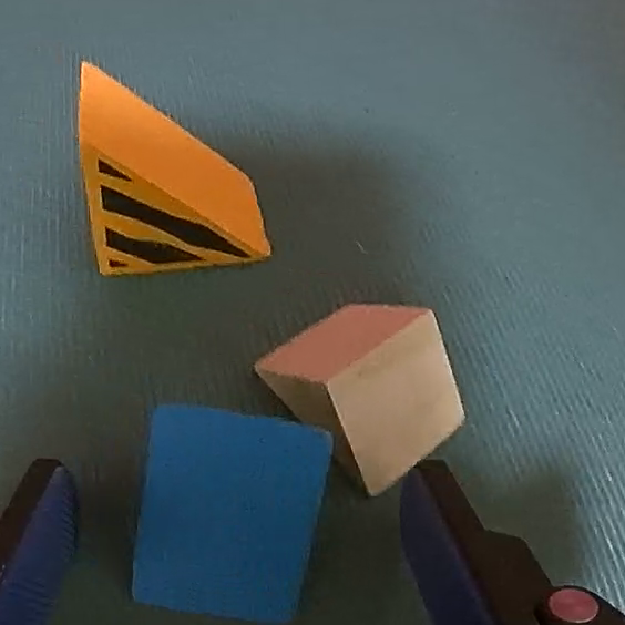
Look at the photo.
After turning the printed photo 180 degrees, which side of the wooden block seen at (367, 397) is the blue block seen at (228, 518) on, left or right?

right

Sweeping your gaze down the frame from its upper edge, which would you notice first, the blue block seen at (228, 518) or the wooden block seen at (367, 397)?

the wooden block

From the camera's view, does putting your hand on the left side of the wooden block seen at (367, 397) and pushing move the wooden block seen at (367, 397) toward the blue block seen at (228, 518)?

no

